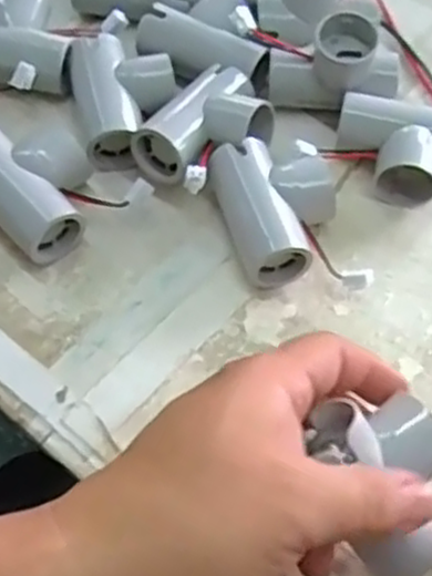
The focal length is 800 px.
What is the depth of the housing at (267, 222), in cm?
41.5
